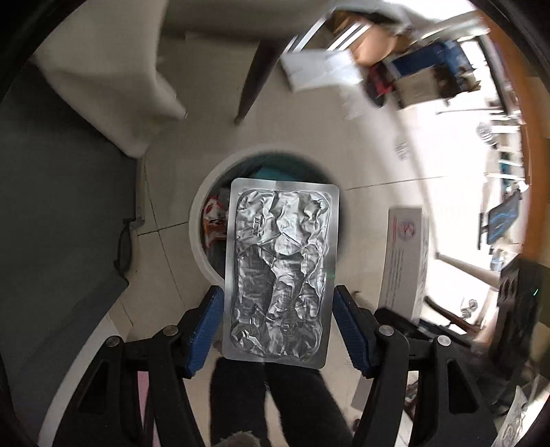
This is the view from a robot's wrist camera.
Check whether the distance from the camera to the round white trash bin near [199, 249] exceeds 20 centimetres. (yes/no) Yes
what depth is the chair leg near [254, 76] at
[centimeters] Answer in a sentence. Looking through the camera, the chair leg near [254, 76] is about 23 centimetres away.
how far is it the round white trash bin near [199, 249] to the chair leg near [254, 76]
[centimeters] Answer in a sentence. The straight-line distance between the round white trash bin near [199, 249] and the chair leg near [254, 76] is 25 centimetres.
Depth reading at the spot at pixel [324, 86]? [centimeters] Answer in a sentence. In camera coordinates, the spot at pixel [324, 86] has a depth of 52 centimetres.
